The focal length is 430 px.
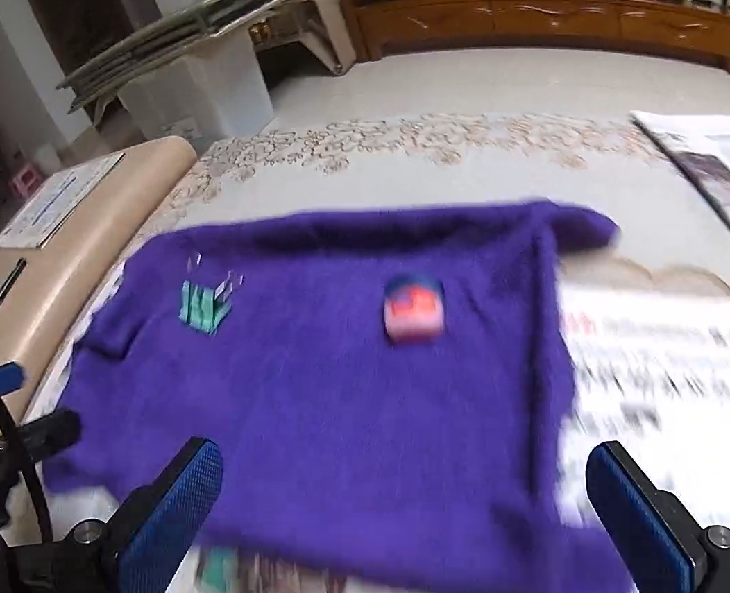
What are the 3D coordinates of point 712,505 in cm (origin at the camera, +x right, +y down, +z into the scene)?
(16.6, 10.0, 13.7)

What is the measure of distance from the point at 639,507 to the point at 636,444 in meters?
0.134

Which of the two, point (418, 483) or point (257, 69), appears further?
point (257, 69)

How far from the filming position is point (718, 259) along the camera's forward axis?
224mm

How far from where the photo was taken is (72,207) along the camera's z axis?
18.79 inches

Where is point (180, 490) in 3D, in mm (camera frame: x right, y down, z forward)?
(-43, 43, 84)

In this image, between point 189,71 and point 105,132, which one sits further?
point 105,132

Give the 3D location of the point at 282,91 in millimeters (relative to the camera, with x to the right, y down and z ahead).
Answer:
(-420, -997, 1897)

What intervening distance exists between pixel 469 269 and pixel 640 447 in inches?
5.86

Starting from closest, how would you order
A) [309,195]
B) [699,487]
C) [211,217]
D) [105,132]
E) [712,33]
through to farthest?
[699,487] < [309,195] < [211,217] < [712,33] < [105,132]

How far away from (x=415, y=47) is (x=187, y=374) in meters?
1.997

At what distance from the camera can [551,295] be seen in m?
0.204

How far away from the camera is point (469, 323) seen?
24.2 centimetres

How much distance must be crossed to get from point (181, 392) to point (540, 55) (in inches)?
73.73

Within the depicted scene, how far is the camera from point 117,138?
252.8cm

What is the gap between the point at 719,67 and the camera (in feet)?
3.998

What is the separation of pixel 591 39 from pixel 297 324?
191.4cm

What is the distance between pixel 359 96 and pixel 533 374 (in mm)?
1628

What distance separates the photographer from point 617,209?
279 mm

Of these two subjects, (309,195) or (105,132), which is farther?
(105,132)

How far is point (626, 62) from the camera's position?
1.351 meters

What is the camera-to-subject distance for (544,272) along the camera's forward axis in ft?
0.703

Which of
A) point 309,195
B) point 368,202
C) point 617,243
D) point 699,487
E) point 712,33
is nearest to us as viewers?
point 699,487
